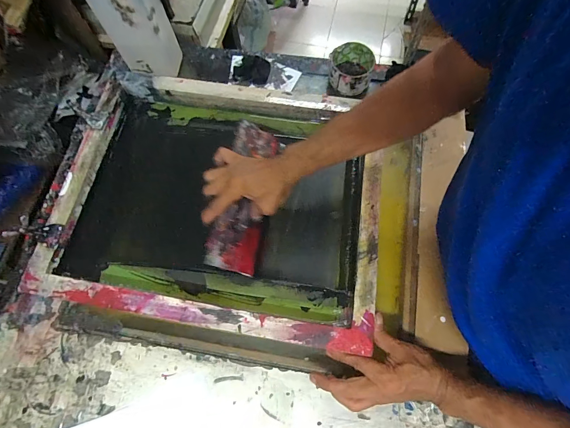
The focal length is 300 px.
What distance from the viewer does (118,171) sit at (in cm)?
52.3

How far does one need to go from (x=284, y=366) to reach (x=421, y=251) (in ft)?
0.908

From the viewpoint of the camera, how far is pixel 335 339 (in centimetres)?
40.3

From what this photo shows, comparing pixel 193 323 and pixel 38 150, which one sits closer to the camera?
pixel 193 323

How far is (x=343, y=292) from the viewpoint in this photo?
0.458 meters

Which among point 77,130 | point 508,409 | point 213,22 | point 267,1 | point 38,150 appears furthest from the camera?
point 267,1

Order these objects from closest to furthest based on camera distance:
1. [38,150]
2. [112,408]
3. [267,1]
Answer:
1. [112,408]
2. [38,150]
3. [267,1]

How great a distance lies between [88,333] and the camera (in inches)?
17.76

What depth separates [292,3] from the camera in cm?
144.0

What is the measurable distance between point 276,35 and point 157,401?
5.823 ft

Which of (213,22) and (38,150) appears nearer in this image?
(38,150)

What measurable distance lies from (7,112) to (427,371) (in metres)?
0.847

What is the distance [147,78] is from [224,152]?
0.237 meters

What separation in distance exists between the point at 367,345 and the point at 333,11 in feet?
6.260

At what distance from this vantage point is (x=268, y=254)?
0.484 metres

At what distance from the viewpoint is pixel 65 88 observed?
2.123ft

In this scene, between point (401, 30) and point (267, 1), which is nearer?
point (267, 1)

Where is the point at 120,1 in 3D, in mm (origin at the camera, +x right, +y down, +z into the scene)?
(-249, -321, 456)

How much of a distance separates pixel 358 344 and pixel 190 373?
0.243m

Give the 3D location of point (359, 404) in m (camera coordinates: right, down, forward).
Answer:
(0.093, 0.237, 0.377)

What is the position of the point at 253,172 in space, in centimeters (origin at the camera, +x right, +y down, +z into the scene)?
(-4.4, -5.9, 42.3)

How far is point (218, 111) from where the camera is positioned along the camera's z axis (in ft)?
1.844

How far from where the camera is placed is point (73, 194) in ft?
1.560
